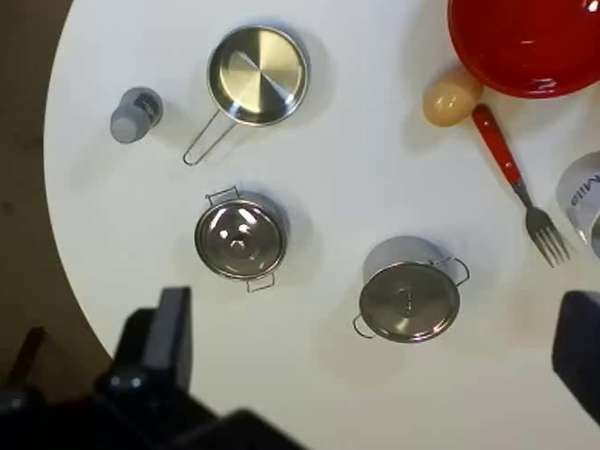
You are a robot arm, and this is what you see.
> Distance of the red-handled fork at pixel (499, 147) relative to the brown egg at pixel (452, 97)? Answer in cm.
approx. 7.6 centimeters
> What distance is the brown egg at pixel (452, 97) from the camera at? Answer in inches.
approx. 23.2 inches
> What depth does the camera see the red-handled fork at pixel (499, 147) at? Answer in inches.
approx. 24.5 inches
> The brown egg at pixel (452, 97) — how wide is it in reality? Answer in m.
approx. 0.054 meters
